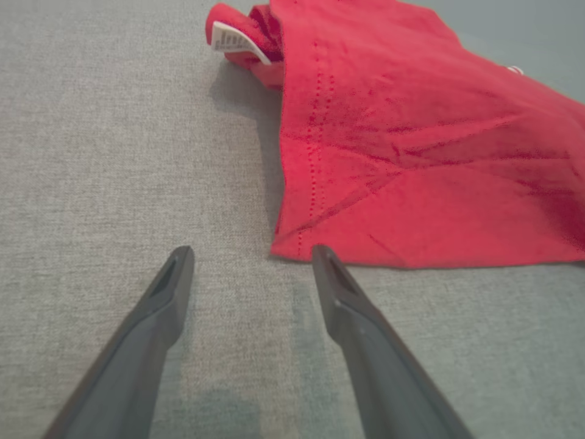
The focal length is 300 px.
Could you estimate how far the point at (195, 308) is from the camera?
about 11.0 centimetres
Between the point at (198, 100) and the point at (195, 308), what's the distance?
about 11.8 centimetres
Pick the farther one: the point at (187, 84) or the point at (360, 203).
the point at (187, 84)
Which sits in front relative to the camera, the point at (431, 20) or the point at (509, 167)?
the point at (509, 167)
